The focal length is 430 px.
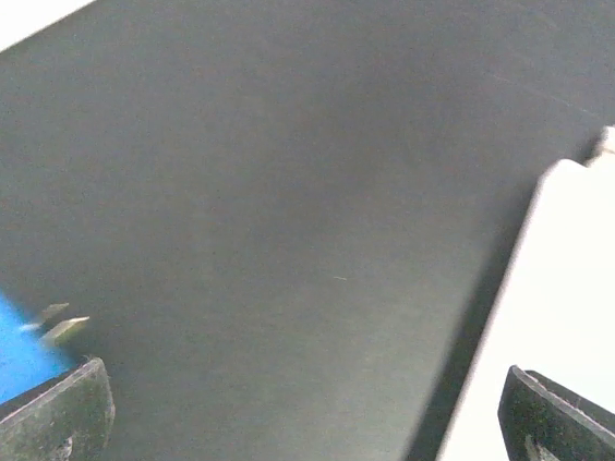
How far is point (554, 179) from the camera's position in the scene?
0.344 metres

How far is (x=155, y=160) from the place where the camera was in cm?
31.4

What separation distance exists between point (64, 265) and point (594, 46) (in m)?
0.571

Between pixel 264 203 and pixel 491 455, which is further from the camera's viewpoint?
pixel 264 203

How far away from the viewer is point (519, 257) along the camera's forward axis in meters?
0.315

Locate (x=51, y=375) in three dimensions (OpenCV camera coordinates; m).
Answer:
(-0.112, 0.063, 0.183)

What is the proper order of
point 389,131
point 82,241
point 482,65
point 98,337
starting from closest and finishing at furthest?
point 98,337, point 82,241, point 389,131, point 482,65

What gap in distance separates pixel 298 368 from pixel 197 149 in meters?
0.177

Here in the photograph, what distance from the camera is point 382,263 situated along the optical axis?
306 millimetres

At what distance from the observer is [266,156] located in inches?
13.13

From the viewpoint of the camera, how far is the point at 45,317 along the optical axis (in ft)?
0.819

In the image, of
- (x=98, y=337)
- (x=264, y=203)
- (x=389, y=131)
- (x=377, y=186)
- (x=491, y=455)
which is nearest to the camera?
(x=491, y=455)

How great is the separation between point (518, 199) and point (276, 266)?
214 mm

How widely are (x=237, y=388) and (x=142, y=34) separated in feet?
1.014

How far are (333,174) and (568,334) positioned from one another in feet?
0.641

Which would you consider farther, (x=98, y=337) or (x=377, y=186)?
(x=377, y=186)

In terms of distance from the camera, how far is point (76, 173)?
11.75 inches

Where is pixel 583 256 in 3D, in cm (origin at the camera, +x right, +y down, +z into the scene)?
(19.8, 1.9, 30.4)

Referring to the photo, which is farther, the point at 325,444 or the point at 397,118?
the point at 397,118

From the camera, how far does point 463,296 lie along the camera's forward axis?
0.999ft

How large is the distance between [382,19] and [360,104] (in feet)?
0.414

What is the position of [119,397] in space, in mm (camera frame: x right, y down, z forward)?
(-106, 94, 236)

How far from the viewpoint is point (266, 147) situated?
338mm
